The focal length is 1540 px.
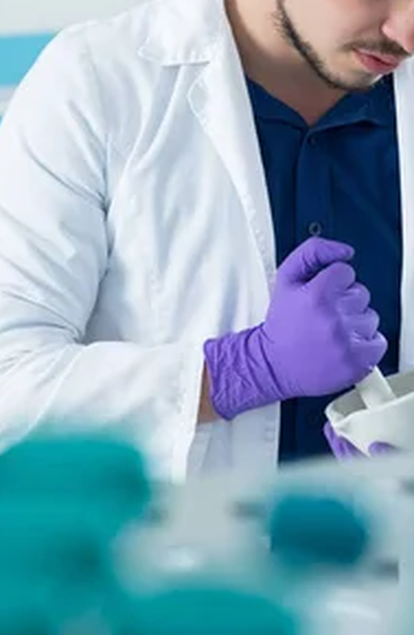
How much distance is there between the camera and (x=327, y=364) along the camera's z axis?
1.16 metres

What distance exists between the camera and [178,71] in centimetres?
134

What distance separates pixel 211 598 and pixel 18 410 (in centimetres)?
71

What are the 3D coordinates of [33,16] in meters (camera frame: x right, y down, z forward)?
(-0.40, -0.70, 3.62)

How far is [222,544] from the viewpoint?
1.79 ft

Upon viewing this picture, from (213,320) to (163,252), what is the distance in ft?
0.24

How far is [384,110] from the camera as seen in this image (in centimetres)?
141

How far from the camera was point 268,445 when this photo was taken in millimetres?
1319

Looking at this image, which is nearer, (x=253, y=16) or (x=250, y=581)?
(x=250, y=581)

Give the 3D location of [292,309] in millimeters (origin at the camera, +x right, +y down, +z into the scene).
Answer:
(66, -6, 1186)

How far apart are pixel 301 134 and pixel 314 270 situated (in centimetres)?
19

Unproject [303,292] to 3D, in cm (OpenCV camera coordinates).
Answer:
(7, -2, 119)

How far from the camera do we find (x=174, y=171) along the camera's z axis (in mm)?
1333

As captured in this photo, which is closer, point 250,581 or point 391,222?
point 250,581

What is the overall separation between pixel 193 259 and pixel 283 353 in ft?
0.60

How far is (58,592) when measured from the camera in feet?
1.60

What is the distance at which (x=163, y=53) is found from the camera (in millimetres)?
1350

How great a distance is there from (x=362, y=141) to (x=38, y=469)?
0.87 metres

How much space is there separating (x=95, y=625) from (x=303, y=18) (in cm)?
87

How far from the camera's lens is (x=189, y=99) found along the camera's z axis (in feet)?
4.38
